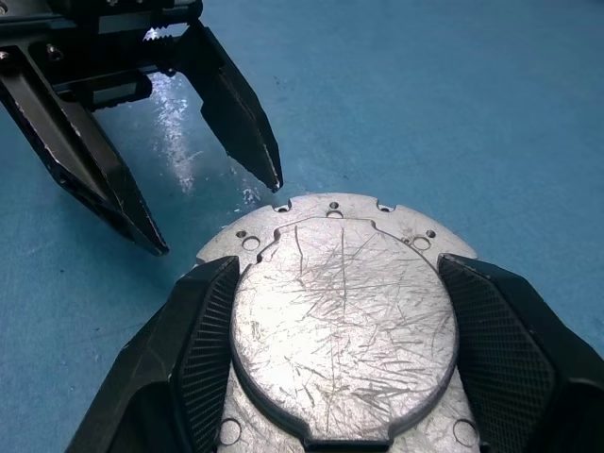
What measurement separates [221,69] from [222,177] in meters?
0.053

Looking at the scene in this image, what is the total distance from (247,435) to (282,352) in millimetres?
17

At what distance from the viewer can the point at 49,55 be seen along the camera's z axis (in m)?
0.120

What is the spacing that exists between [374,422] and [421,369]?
0.050ft

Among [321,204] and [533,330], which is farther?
[321,204]

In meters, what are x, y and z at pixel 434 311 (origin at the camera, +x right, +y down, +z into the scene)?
(0.032, 0.020, 0.088)

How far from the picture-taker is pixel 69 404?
0.395ft

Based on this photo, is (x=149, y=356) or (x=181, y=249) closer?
(x=149, y=356)

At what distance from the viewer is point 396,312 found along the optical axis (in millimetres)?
88

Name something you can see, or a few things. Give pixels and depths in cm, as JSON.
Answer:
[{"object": "closed lid", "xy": [345, 326], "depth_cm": 8.6}]

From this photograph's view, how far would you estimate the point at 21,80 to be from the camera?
4.34 inches

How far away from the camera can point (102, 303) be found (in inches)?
5.58

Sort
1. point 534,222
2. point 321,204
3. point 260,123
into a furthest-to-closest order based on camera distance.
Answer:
point 534,222 → point 260,123 → point 321,204

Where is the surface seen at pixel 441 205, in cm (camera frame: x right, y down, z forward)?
(7.4, -1.1, 19.3)

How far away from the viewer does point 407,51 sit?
291 millimetres

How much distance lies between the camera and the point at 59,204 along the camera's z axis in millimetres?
168

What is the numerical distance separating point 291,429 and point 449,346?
0.038 m

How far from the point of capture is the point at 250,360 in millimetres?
80
